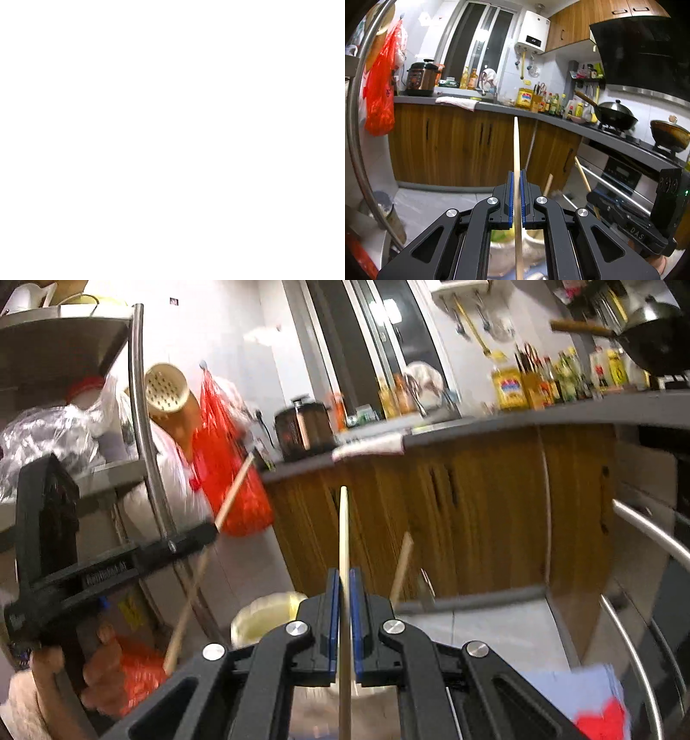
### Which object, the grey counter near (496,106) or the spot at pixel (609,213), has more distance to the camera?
grey counter near (496,106)

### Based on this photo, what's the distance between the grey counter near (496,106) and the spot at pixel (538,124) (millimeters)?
379

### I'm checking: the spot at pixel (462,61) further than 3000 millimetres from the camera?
nope

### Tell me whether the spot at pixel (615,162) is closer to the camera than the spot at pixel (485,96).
yep

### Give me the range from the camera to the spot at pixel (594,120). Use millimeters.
1135

